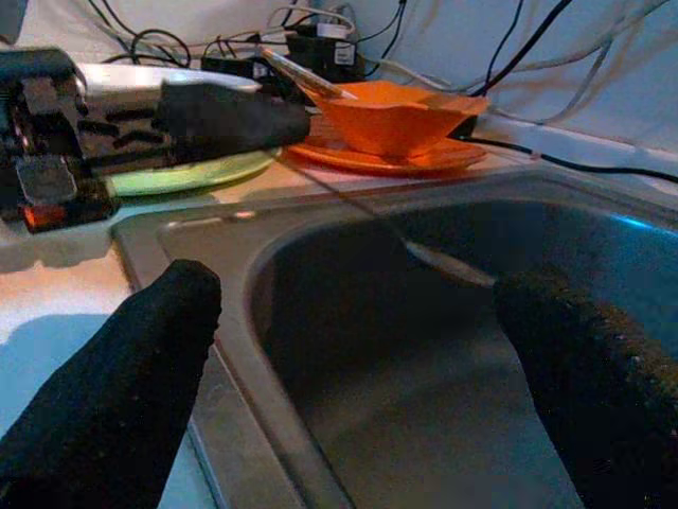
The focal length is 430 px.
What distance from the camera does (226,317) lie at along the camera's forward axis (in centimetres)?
16.5

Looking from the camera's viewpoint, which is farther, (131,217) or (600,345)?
(131,217)

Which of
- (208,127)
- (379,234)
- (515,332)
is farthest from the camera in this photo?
(379,234)

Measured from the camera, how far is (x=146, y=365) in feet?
0.213

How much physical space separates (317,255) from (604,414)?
0.679 feet

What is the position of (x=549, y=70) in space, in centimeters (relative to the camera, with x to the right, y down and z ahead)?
(24.2, -19.8, 47.6)

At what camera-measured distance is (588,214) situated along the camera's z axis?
0.349 m

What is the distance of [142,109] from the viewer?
0.161 metres

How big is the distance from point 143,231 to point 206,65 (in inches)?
16.93

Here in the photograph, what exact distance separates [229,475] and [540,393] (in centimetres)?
7.6

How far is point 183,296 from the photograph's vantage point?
82mm

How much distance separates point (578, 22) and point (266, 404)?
501mm

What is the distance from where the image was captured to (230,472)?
107mm

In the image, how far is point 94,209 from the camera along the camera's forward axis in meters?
0.179

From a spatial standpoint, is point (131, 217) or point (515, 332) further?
point (131, 217)

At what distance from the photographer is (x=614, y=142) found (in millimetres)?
437

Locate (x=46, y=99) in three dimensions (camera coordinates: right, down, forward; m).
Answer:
(-0.090, -0.046, 0.134)
